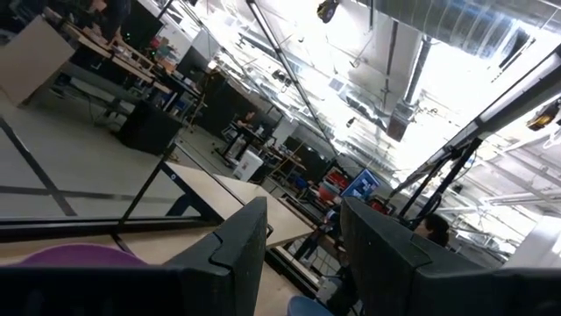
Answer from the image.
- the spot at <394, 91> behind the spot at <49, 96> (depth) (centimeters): 81
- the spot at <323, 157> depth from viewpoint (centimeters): 508
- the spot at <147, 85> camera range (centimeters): 377
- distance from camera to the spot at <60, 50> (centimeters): 281
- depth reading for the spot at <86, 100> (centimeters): 350
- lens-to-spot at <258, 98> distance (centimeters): 527
